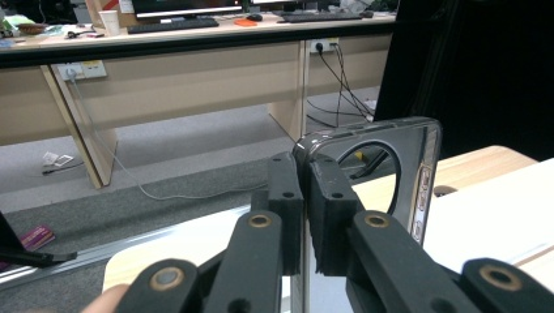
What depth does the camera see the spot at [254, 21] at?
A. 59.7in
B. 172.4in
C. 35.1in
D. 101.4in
A.
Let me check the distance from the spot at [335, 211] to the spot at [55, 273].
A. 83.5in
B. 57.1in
B.
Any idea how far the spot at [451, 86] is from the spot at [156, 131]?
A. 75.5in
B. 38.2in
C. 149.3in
A.
